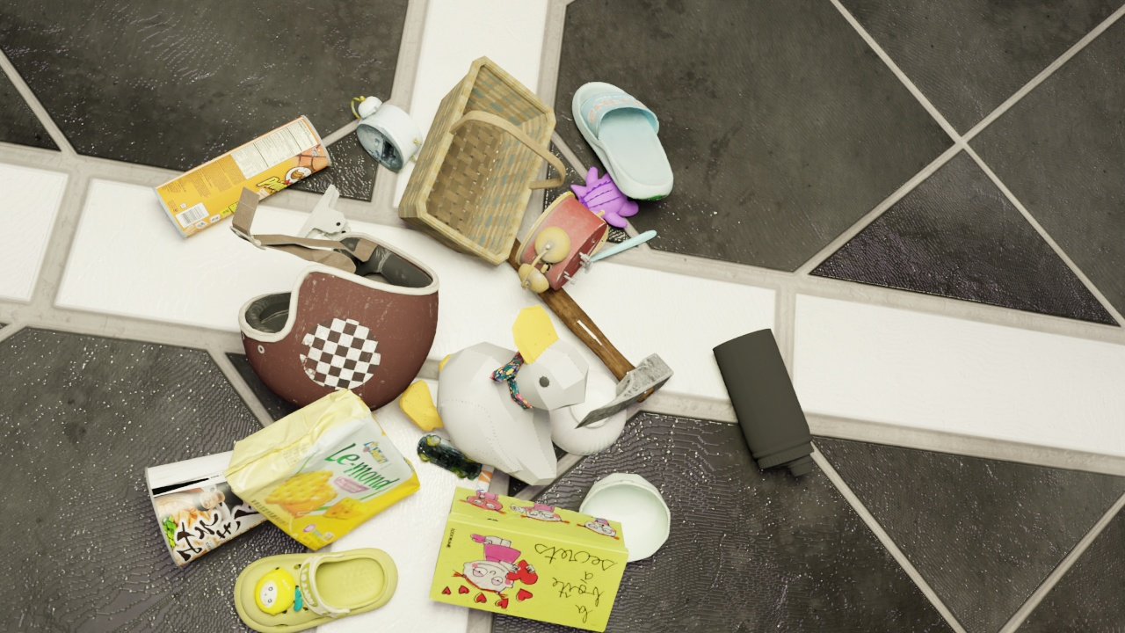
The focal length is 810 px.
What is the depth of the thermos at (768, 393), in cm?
110.9
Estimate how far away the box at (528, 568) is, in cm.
98.2
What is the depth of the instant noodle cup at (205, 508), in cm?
95.3
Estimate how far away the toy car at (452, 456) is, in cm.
104.6
